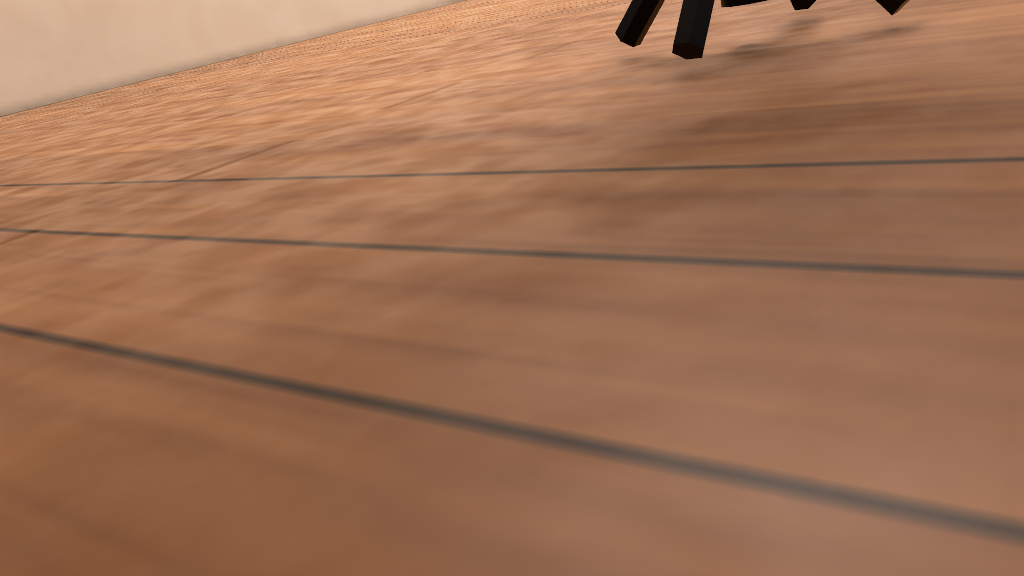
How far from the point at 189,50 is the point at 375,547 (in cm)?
297.1

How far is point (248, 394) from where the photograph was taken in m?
0.310

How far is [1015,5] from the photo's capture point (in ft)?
2.540

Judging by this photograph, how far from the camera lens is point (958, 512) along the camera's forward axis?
0.595 ft

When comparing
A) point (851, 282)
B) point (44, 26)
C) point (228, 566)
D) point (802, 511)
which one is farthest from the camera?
point (44, 26)

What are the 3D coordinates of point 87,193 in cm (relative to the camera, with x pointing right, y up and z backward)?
(-38.9, 8.7, -82.1)

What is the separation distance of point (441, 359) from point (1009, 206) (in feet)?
0.716

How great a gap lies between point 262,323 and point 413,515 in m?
0.183

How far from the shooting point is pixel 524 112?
759 mm

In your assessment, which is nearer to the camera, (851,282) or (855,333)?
(855,333)

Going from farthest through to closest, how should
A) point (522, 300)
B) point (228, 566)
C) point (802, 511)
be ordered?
point (522, 300) > point (228, 566) > point (802, 511)

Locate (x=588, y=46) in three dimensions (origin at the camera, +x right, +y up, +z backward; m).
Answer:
(0.098, 0.310, -1.149)

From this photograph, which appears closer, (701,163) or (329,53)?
(701,163)

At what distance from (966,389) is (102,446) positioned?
10.19 inches

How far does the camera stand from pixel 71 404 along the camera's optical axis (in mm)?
335

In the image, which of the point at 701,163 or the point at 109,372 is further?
the point at 701,163

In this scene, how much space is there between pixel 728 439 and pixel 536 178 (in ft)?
1.055

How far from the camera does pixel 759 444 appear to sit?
219 millimetres

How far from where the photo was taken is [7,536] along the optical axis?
0.821ft

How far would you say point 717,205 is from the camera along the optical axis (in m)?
0.407

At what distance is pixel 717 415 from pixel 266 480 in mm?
125

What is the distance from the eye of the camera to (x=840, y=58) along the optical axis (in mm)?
701

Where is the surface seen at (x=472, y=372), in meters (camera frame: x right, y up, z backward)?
(-0.013, -0.027, -0.291)
